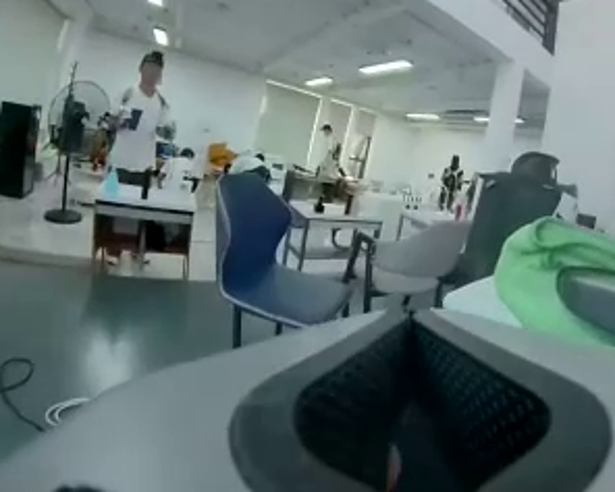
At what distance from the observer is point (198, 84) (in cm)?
539.4

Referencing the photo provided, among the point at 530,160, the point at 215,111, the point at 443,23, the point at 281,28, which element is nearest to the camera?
the point at 530,160

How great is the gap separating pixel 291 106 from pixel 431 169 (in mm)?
3133

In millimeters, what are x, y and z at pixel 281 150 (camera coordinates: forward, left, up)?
(6207, 570, 1870)

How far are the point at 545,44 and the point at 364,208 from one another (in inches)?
148.50

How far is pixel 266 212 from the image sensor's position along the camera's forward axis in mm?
1307

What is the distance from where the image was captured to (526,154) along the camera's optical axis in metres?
1.20

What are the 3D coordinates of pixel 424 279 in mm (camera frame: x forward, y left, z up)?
(1298, -487, -157)

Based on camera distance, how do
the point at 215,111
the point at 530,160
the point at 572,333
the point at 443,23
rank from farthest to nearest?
1. the point at 215,111
2. the point at 443,23
3. the point at 530,160
4. the point at 572,333

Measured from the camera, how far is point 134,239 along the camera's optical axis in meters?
2.08

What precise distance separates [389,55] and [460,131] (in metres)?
2.50

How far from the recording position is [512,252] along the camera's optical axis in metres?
0.17

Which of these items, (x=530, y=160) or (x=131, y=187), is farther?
(x=131, y=187)

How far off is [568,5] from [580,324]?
4832 millimetres

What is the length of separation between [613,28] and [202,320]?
4.81m

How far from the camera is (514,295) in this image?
0.17 meters

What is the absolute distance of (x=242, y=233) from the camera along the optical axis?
3.754ft

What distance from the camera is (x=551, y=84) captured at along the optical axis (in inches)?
106.21

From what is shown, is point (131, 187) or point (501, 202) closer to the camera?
point (501, 202)

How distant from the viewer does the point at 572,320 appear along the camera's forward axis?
0.15m

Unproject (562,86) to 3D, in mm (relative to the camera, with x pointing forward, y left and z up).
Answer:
(2582, -2997, 1812)

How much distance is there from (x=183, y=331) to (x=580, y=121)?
4.08 meters

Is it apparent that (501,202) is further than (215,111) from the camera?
No
